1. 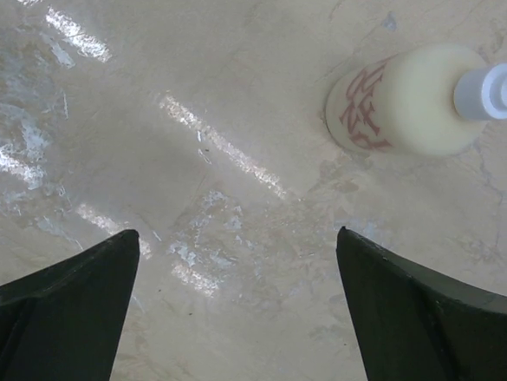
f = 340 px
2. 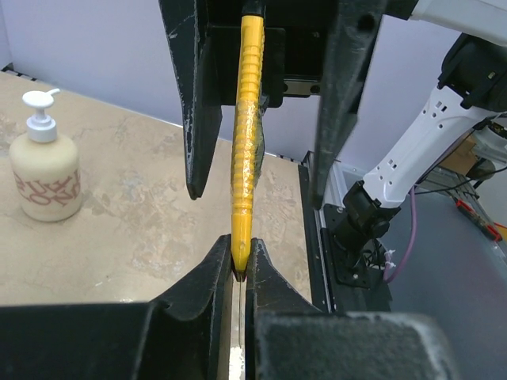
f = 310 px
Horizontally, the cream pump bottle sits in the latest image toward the left.
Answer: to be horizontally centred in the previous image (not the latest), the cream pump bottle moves left.
